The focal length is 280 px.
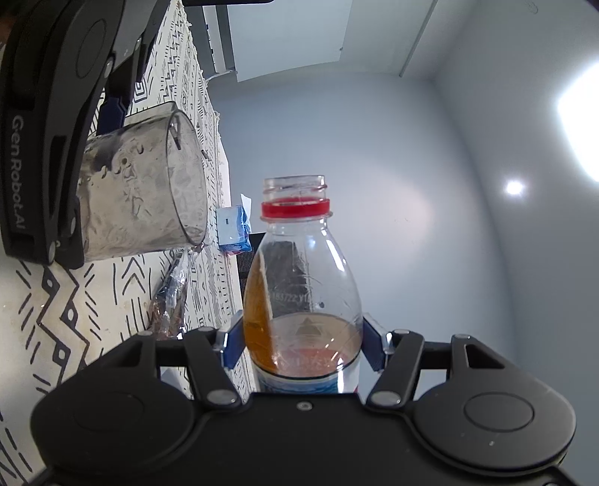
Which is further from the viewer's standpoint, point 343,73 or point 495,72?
point 343,73

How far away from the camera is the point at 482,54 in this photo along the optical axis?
5.111 ft

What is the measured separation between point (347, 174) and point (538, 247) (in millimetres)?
1583

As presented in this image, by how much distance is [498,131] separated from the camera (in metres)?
1.708

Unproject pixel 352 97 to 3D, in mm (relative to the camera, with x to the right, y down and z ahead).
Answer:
(416, -1331, 2080)

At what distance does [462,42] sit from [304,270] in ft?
9.642

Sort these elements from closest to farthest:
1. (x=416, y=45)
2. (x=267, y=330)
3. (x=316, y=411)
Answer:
(x=316, y=411) → (x=267, y=330) → (x=416, y=45)

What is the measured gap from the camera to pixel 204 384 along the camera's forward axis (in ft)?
0.197

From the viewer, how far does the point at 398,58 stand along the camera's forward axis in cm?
209.1

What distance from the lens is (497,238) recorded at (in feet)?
6.336

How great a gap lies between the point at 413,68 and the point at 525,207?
1.705 meters

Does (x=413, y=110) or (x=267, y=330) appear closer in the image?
(x=267, y=330)

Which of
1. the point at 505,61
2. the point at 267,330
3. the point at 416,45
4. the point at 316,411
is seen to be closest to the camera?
the point at 316,411

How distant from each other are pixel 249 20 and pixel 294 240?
6.670 feet

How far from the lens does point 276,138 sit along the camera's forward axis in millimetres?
1895

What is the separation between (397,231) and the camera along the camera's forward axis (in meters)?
1.835

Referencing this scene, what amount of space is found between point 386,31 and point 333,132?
3.776 feet

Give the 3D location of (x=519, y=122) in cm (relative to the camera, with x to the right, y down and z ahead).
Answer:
(163.8, -100.8, 146.9)

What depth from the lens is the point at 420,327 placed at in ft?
5.577

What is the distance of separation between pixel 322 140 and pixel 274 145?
13.96 inches

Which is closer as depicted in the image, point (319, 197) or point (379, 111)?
point (319, 197)

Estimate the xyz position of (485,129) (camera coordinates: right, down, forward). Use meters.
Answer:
(1.561, -1.079, 1.854)

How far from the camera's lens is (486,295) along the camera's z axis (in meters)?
1.812
